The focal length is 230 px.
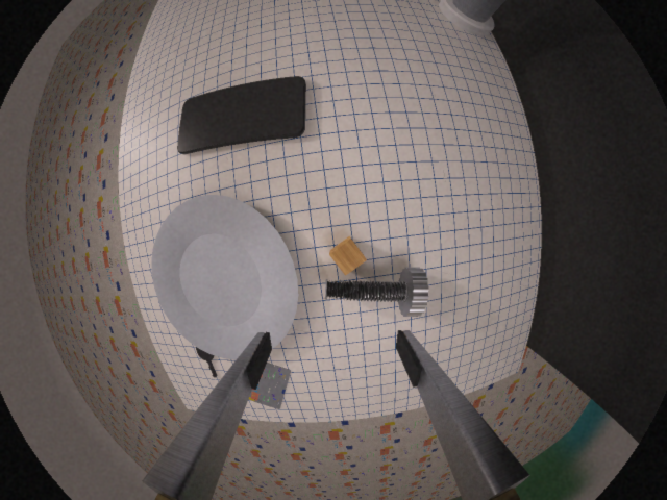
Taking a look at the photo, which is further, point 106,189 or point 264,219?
point 106,189

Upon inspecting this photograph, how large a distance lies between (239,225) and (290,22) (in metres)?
0.27

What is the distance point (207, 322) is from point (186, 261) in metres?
0.08

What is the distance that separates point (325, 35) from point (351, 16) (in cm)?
5.5

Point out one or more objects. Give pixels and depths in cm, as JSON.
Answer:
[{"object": "key", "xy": [207, 359], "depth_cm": 24.6}, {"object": "block", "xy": [347, 255], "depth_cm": 20.0}, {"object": "phone", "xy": [244, 115], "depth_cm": 19.3}, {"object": "card", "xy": [271, 386], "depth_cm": 25.3}, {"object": "bolt", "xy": [387, 291], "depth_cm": 19.7}, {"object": "plate", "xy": [223, 275], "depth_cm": 22.5}]

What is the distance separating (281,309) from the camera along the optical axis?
222 millimetres

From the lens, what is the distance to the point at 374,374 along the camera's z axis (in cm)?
24.9

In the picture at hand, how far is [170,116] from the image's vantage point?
0.648 ft

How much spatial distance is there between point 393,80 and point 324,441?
188.5 cm

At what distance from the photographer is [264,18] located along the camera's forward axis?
0.17 m

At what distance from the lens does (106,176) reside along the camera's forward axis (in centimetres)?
92.3

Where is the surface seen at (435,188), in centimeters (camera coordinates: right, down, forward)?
(10.6, -6.5, 21.3)

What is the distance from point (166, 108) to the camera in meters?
0.20

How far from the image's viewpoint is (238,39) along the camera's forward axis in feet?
0.59

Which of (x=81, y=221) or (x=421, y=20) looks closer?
(x=421, y=20)

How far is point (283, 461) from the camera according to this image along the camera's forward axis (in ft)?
4.24

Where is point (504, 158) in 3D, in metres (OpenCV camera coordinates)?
(0.211, -0.112, 0.205)
